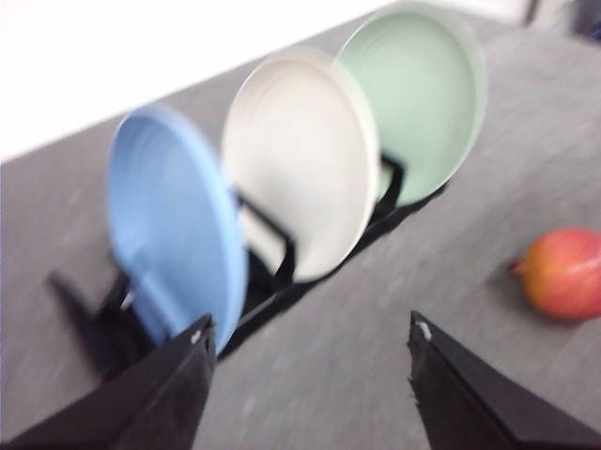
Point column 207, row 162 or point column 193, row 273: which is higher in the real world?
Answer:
point column 207, row 162
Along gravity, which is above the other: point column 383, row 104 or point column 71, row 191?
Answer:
point column 383, row 104
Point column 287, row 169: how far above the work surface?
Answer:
about 85mm
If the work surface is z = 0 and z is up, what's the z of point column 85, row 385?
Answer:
about 0mm
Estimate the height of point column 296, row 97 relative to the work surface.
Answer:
about 148mm
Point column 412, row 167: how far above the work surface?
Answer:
about 55mm
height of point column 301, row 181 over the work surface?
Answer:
about 83mm
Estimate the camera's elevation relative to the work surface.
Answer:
about 351mm
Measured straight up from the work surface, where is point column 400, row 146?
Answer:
about 63mm
